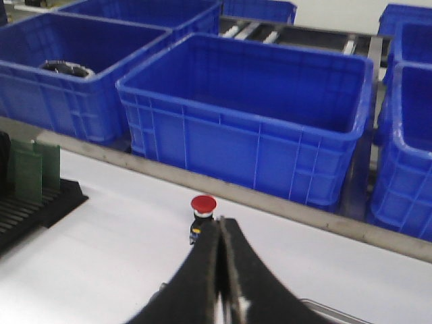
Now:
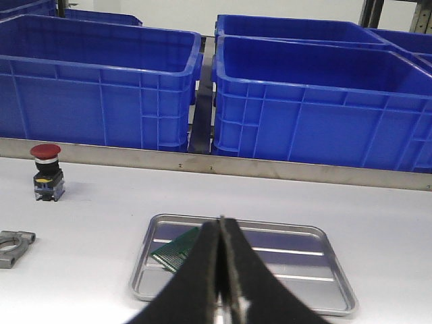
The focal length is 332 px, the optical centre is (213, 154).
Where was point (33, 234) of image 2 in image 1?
hidden
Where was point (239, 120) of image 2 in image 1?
[410, 194]
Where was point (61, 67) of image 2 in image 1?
[225, 115]
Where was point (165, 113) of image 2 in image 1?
[321, 170]
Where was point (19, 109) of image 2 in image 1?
[183, 143]
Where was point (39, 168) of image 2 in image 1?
[196, 218]
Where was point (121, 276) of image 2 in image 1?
out of view
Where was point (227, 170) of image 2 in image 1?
[383, 242]
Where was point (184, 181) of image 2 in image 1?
[330, 247]
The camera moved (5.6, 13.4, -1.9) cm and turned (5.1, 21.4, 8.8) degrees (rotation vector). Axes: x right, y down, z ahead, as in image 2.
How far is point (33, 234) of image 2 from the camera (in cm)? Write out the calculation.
In image 1: hidden, so can't triangulate
Estimated depth: about 40.0 cm
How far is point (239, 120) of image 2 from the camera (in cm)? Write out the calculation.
In image 1: (410, 194)
Lens distortion: small
With the camera's turn undone = (410, 194) rotated by (-5.1, -21.4, -8.8) degrees = (274, 199)
Shift in y = 199 - 120 = 79 px
Pixels from centre = 199 - 154 = 45 px
Depth = (focal length * move down - pixels from centre * move ahead) / shift = (332 * 13.4 - 45 * (-1.9)) / 79 = (4448.8 - (-85.5)) / 79 = 4534.3 / 79 = 57.4 cm
